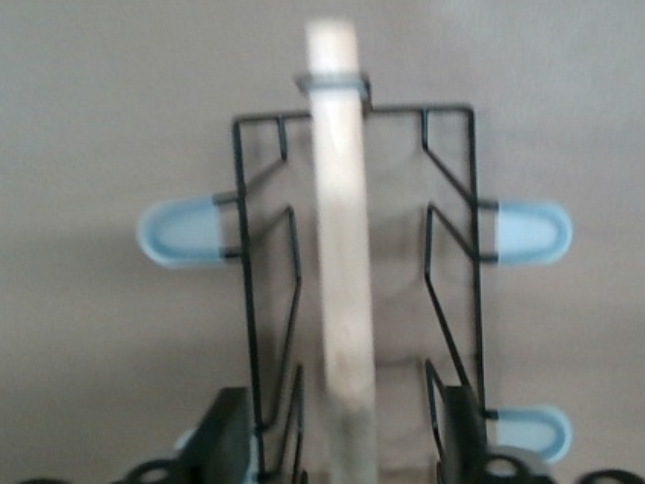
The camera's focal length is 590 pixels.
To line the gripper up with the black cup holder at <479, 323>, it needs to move 65 millimetres to the right.
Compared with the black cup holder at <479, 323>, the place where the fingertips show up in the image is lower.
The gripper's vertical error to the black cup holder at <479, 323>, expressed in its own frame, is 28 millimetres down.
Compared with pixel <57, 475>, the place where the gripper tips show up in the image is higher.
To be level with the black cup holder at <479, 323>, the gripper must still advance 172 millimetres.
